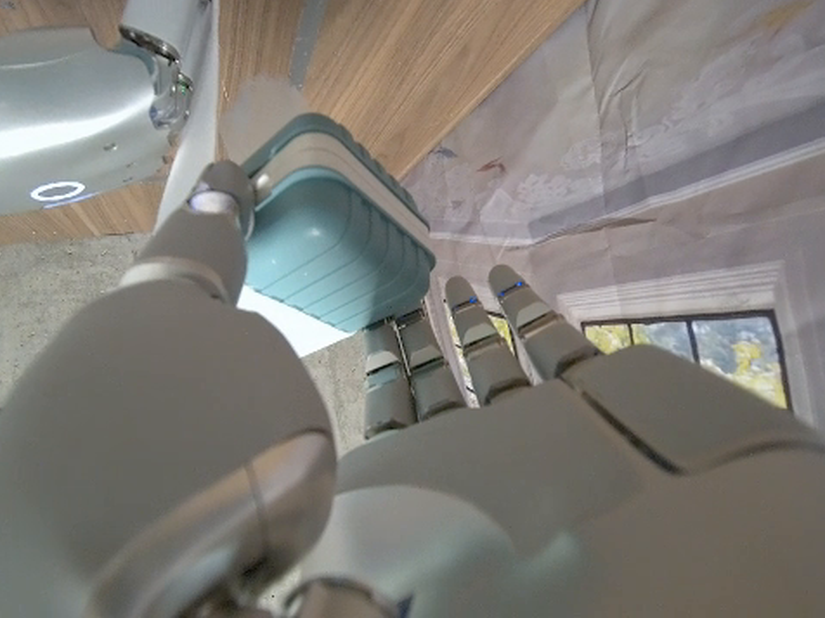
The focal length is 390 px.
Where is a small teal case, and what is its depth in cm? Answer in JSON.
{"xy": [340, 260], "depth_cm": 12.1}
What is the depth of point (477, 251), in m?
0.571
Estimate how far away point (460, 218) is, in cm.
59.5
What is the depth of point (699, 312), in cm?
32.3
